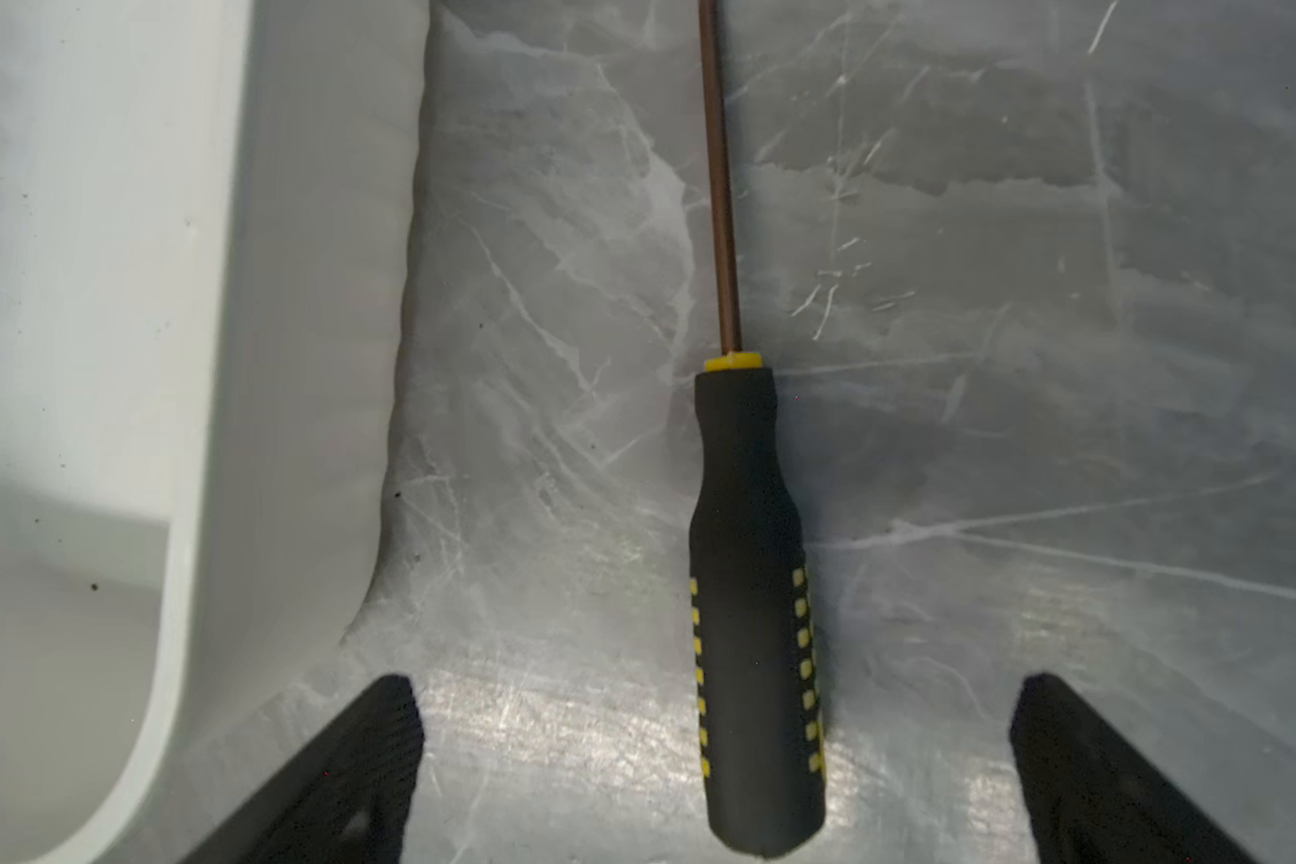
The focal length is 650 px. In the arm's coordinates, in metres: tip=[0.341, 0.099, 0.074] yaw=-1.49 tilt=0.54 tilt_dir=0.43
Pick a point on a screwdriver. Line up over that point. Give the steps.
Screwdriver: at (751, 607)
Spot straight below the gripper: (760, 611)
Offset right in the picture ≈ -0.002 m
Offset up in the picture ≈ 0.001 m
Picture right, in the arm's axes = (cos(yaw), sin(yaw)) = (cos(-1.49), sin(-1.49)) = (0.081, -0.997)
Picture up, in the arm's axes = (-sin(yaw), cos(yaw)) = (0.997, 0.081)
Move = offset right × picture right + offset up × picture up = -0.002 × (0.081, -0.997) + 0.001 × (0.997, 0.081) = (0.001, 0.002) m
Target = tip + move = (0.341, 0.099) + (0.001, 0.002) = (0.342, 0.101) m
Length of the move = √(0.001² + 0.002²) = 0.002 m
Lined up before the move (within 0.02 m)? 0.002 < 0.02, so yes
